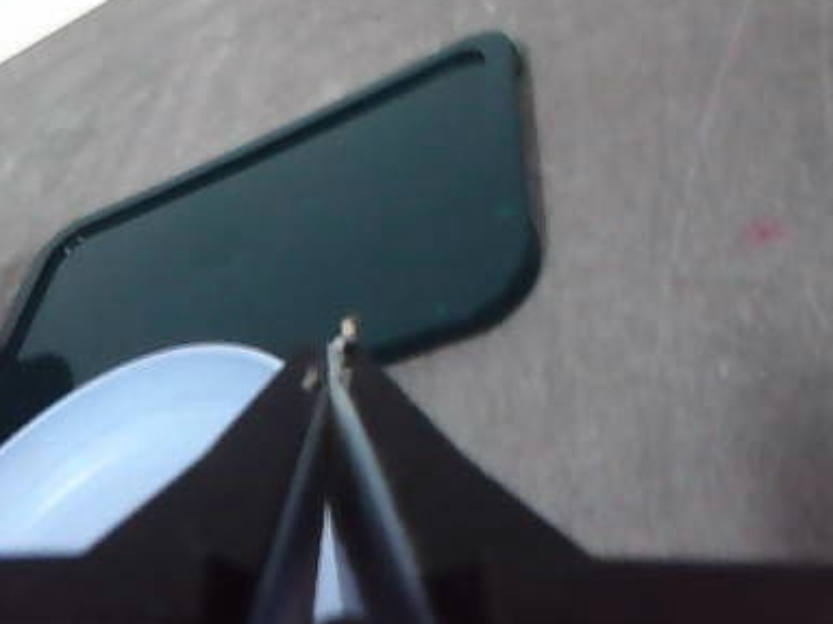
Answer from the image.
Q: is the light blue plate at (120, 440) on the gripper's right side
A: No.
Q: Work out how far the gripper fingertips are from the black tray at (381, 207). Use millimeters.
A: 248
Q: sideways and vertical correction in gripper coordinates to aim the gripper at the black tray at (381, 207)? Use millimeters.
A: right: 20 and down: 72
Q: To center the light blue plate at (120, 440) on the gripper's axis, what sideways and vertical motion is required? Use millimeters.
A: left: 73 and down: 138
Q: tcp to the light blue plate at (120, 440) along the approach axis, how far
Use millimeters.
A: 183
